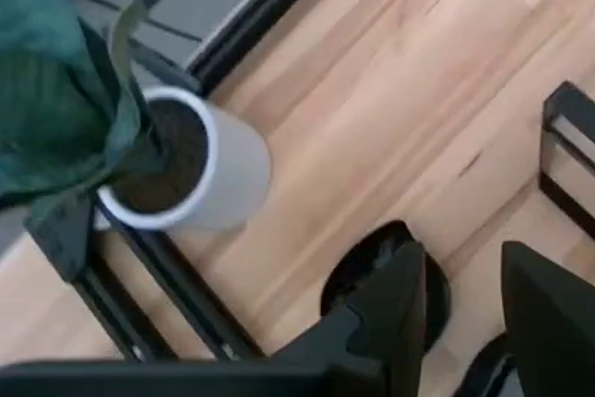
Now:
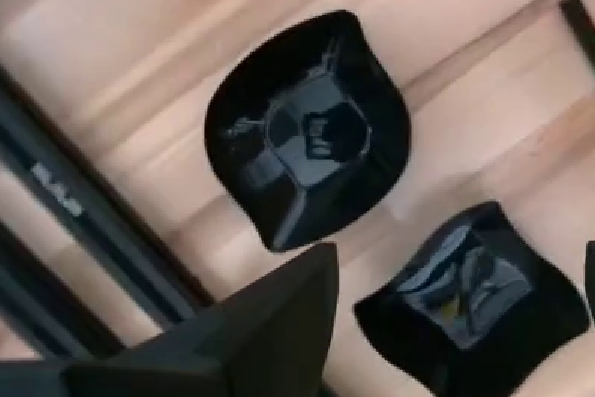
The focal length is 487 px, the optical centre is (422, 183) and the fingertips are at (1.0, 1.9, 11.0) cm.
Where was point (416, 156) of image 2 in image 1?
[459, 310]
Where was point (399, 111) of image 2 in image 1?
[440, 279]
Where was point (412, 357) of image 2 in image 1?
out of view
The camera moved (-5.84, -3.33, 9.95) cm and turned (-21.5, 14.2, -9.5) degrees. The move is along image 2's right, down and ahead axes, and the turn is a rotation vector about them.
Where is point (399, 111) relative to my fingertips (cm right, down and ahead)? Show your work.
In image 1: (440, 279)
Lens distortion: small
Without the rotation = (440, 279) rotated by (21.5, -14.2, 9.5) degrees = (316, 85)
Parallax in x = 316 − 399 = -83 px
Pixels from centre = 316 − 422 = -106 px
Depth = (focal length × move right − pixels from centre × move ahead) / parallax = (487 × (-5.84) − (-106) × 9.95) / (-83) = (-2844.08 − (-1054.7)) / (-83) = -1789.38 / (-83) = 21.6 cm
Right of the camera = (x − centre x) × depth / focal length = (399 − 422) × 21.6 / 487 = -1.0 cm
Down from the camera = (y − centre y) × depth / focal length = (111 − 183) × 21.6 / 487 = -3.2 cm
Offset = (right, down, depth) − fingertips = (-1.0, -3.2, 21.6) − (1.0, 1.9, 11.0) = (-2.0, -5.1, 10.6) cm
Between the fingers? no
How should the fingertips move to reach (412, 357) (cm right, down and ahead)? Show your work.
In image 1: out of view, so can't triangulate
Estimated depth ≈ 23.6 cm
Right of the camera = (x − centre x) × depth / focal length = (412 − 422) × 23.6 / 487 = -0.5 cm
Down from the camera = (y − centre y) × depth / focal length = (357 − 183) × 23.6 / 487 = 8.4 cm
Offset = (right, down, depth) − fingertips = (-0.5, 8.4, 23.6) − (1.0, 1.9, 11.0) = (-1.5, 6.5, 12.6) cm
Between the fingers? no
